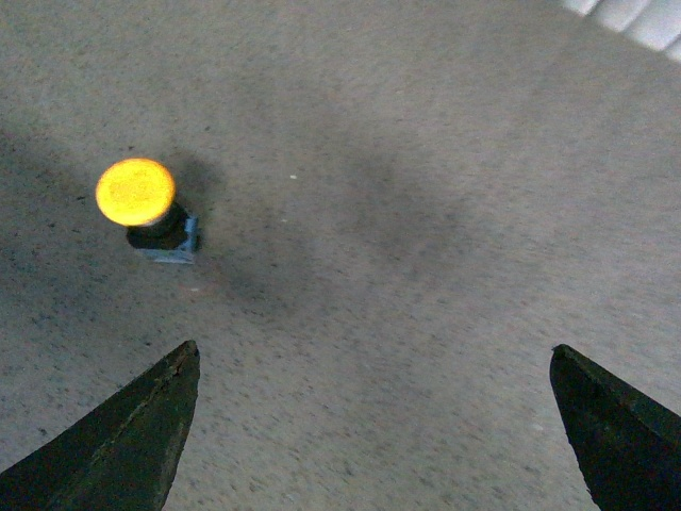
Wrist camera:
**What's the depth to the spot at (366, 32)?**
Approximately 354 mm.

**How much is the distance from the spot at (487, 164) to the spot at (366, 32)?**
Approximately 153 mm.

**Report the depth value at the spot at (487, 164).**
Approximately 320 mm.

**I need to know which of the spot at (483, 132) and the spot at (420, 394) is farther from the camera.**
The spot at (483, 132).

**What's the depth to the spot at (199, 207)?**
Approximately 283 mm.

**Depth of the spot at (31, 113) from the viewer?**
Approximately 295 mm.

